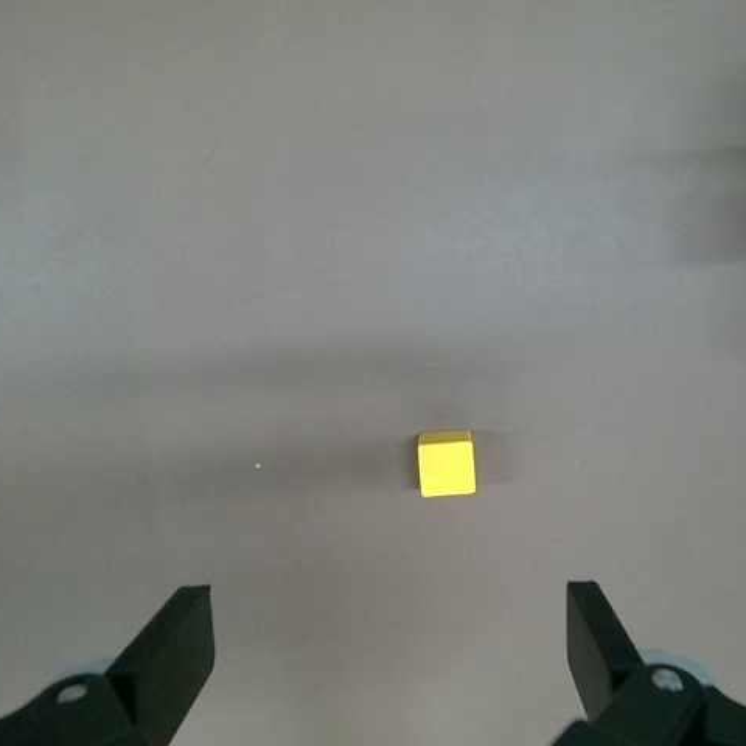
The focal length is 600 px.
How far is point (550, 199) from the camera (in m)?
0.551
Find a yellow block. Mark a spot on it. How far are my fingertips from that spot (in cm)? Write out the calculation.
Where the fingertips would meet: at (390, 594), depth: about 16.4 cm
Yellow block: at (445, 451), depth: about 54.2 cm
Forward = object depth - fingertip depth = 54.2 - 16.4 = 37.8 cm
Right of the fingertips: about 2.5 cm
Down from the fingertips: about 0.9 cm
Straight-line distance = sqrt(forward^2 + right^2 + down^2) = sqrt(37.8^2 + 2.5^2 + 0.9^2) = 37.9 cm
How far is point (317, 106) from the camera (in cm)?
54.3
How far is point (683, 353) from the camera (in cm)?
56.8
